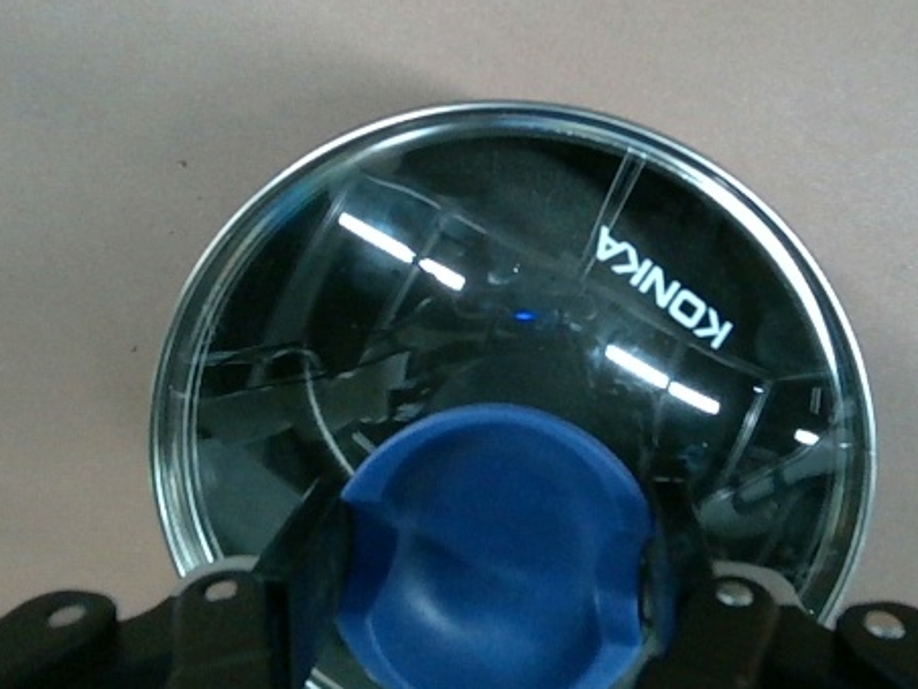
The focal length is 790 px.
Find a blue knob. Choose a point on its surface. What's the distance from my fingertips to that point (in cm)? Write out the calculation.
Where the fingertips would meet: at (499, 548), depth ≈ 16.4 cm
Blue knob: at (480, 580), depth ≈ 14.0 cm
Forward = object depth − fingertip depth = 14.0 − 16.4 = -2.4 cm
Right of the fingertips ≈ -0.2 cm
Down from the fingertips ≈ -0.4 cm
Distance = √(forward² + right² + down²) = √((-2.4)² + (-0.2)² + (-0.4)²) = 2.4 cm
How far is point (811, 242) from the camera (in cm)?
26.0
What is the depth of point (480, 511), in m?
0.140
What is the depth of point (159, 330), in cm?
27.0
